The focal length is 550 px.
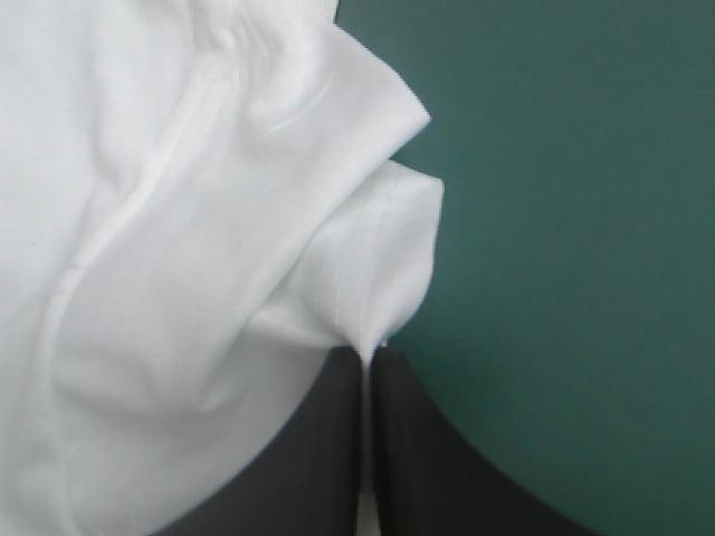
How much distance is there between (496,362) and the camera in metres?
0.182

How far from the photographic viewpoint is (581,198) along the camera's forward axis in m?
0.187

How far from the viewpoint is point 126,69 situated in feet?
0.606

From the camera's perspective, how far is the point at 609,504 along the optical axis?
17.9 centimetres

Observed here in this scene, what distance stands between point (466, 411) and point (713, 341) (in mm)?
86

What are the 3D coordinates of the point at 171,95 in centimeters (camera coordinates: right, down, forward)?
(-6.1, -4.8, 18.3)

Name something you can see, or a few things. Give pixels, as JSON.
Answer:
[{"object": "T-shirt", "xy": [202, 223]}]

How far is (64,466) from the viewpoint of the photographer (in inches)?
6.63

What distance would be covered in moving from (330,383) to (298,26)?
12.2 centimetres

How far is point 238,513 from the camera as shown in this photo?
0.063m

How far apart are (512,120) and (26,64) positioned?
0.534 feet

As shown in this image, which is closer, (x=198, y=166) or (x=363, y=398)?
(x=363, y=398)

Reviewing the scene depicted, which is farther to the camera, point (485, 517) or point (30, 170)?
point (30, 170)

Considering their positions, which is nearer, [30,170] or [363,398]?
[363,398]

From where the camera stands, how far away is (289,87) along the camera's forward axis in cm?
17.1

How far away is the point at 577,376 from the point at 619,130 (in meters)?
0.085

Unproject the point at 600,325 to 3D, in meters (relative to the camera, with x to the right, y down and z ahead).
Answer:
(0.081, 0.028, 0.184)

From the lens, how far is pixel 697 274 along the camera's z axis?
186 mm
